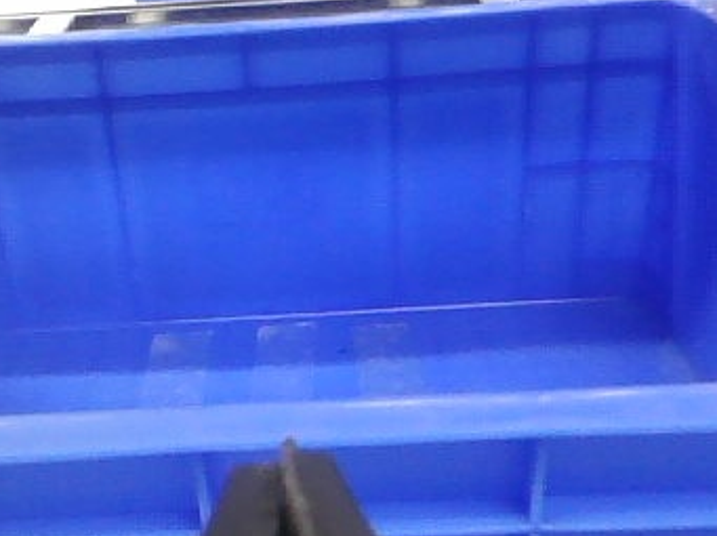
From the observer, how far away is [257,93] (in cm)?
48.3

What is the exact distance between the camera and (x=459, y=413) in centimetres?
20.5

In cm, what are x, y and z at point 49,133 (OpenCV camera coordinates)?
(-14.9, -6.5, 48.5)

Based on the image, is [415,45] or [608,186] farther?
[608,186]

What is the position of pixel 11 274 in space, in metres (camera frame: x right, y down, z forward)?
(-0.178, 0.003, 0.517)

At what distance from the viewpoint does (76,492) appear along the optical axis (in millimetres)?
210

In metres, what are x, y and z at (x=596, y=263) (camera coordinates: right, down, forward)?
(0.120, -0.002, 0.537)

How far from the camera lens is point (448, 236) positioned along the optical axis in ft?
1.72

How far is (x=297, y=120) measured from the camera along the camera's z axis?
1.612 ft

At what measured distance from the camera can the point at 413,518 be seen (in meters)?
0.21

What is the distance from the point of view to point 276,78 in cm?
48.1

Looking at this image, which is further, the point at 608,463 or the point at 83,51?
the point at 83,51

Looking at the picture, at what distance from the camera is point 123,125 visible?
0.49m

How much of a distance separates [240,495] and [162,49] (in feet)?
1.30

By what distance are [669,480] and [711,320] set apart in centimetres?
26.6

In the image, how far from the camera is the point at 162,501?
212mm

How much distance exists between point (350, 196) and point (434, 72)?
0.07 metres

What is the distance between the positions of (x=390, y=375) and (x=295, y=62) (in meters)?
0.15

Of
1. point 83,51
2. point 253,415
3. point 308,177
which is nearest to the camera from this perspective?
point 253,415

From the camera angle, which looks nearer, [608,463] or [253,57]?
[608,463]

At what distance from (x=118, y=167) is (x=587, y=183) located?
23.0cm

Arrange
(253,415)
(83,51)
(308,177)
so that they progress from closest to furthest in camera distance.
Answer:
(253,415)
(83,51)
(308,177)

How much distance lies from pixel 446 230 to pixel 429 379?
3.14 inches
